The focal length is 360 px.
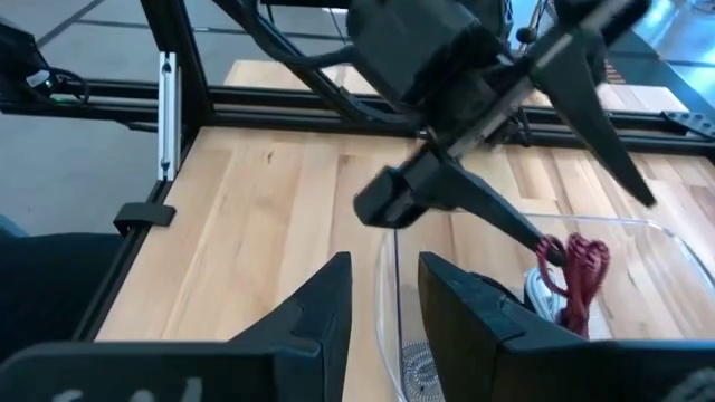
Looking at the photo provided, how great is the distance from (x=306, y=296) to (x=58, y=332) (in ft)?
1.164

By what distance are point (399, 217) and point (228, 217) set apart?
24.3cm

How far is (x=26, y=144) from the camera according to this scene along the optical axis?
58.34 inches

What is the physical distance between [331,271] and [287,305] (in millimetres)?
20

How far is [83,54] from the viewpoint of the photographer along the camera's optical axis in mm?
2061

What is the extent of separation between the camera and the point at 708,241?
412 millimetres

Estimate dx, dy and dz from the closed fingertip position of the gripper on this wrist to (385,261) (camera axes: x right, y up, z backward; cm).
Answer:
(2.0, -4.1, -26.5)

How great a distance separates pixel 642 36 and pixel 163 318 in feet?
11.808

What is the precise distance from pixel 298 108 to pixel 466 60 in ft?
1.219

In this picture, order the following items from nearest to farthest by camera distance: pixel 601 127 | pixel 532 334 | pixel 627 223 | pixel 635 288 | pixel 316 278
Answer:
pixel 532 334 < pixel 316 278 < pixel 601 127 < pixel 635 288 < pixel 627 223

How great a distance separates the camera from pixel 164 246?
37.2 centimetres

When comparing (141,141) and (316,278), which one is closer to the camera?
(316,278)

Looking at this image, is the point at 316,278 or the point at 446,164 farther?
the point at 446,164

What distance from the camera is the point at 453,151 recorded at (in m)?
0.197

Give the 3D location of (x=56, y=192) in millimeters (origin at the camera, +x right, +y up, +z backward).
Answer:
(-1076, 41, -1293)

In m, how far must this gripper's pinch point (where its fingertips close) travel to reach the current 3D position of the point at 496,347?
0.051

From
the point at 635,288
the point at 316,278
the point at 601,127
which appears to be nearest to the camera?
the point at 316,278

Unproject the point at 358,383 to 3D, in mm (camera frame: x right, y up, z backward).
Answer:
(2, -148, -297)

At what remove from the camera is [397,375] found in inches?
11.89

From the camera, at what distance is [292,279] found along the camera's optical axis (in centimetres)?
35.5

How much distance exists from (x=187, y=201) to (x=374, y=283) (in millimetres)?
231

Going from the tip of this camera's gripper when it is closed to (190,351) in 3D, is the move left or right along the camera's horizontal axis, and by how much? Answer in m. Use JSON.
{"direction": "left", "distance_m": 0.027}

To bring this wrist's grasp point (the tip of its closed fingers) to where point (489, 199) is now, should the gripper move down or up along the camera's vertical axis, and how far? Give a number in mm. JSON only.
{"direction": "up", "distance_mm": 21}

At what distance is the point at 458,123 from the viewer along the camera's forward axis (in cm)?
19.2

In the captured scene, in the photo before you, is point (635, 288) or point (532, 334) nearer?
point (532, 334)

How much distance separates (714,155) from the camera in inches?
19.72

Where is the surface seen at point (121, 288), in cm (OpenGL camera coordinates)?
(-22.1, -8.0, -34.0)
